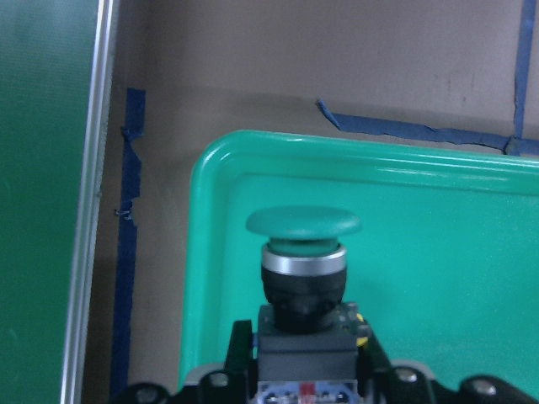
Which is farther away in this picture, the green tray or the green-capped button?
The green tray
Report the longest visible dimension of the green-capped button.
3.6 centimetres
